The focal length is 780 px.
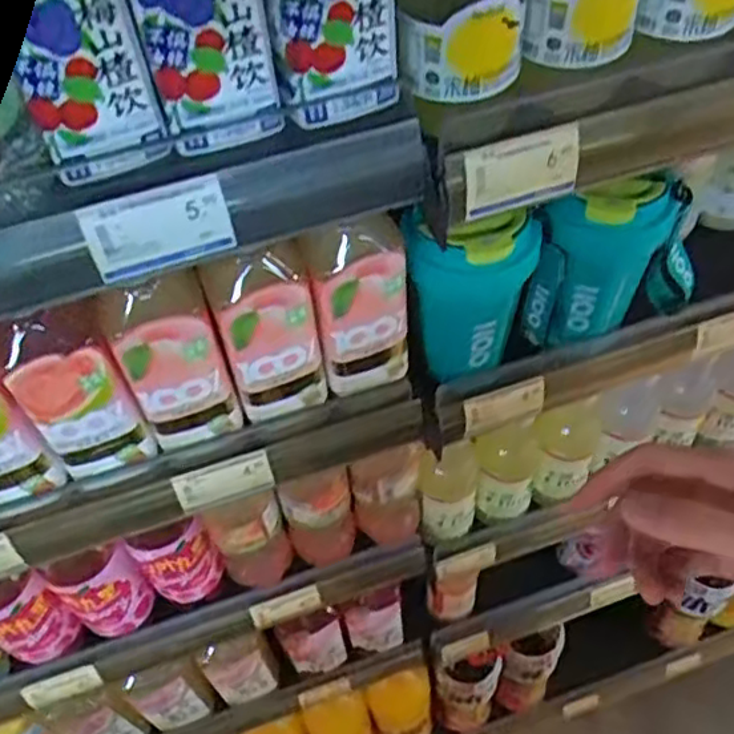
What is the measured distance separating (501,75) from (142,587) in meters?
0.520

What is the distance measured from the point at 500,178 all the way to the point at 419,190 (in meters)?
0.049

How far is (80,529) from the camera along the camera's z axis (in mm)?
533

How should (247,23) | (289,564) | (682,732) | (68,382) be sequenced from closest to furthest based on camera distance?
(247,23) → (68,382) → (289,564) → (682,732)

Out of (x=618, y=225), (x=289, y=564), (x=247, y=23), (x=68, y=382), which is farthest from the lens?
(x=289, y=564)

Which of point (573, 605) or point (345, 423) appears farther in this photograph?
point (573, 605)

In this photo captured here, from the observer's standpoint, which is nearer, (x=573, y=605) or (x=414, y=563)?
(x=414, y=563)

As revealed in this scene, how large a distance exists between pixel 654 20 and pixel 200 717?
857 mm

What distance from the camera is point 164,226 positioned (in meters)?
0.367

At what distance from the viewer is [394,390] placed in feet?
1.773

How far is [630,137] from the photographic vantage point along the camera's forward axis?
435 millimetres

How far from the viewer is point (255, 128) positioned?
362mm

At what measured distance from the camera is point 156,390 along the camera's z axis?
0.471m

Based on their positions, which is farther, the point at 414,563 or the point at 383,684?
the point at 383,684

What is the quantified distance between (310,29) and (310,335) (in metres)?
0.199

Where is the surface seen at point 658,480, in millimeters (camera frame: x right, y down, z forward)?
(150, 58, 400)

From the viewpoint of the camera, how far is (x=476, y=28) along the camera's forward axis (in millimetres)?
362

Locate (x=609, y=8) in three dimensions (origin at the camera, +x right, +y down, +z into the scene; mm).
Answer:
(117, -173, 376)

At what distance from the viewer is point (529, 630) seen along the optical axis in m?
1.058

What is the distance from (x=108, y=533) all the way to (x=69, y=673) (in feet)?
0.779

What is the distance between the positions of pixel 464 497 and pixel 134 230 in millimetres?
479

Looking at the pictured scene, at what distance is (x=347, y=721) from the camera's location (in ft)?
3.776

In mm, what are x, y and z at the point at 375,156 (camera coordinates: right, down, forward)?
(4, -103, 382)
